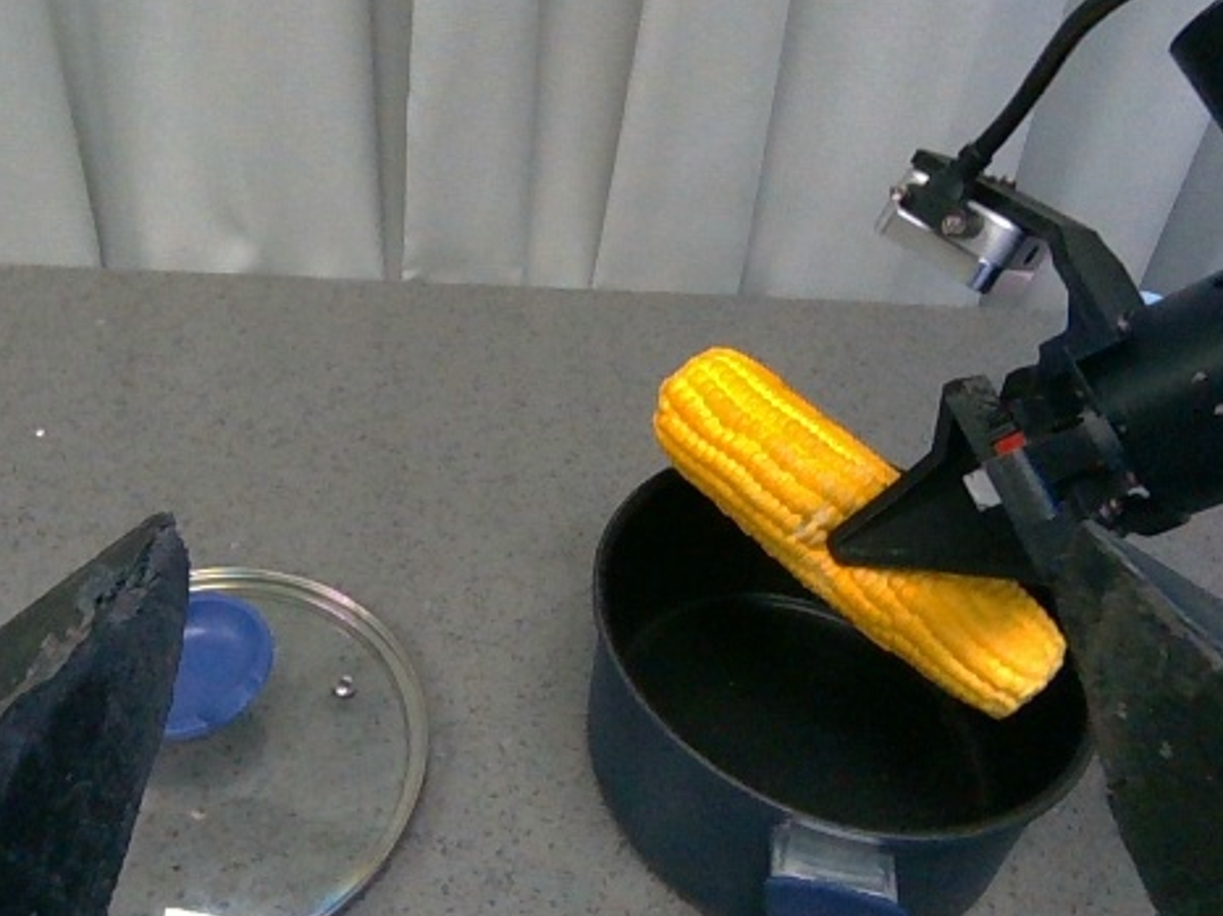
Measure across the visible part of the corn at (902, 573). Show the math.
Real size ≈ 14.7 cm
Edge pixels: (673, 376), (1037, 689)
Size in pixels = √((1037 − 673)² + (689 − 376)²) = 480 px
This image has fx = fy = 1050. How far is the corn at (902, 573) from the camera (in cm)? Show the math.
Distance from the camera = focal length × real size / size in pixels = 1050 × 14.7 / 480 = 32.2 cm
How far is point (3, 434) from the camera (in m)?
0.54
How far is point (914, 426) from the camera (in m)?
0.60
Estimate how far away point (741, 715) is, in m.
0.42
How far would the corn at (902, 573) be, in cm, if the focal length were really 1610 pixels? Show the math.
Distance from the camera = focal length × real size / size in pixels = 1610 × 14.7 / 480 = 49.3 cm
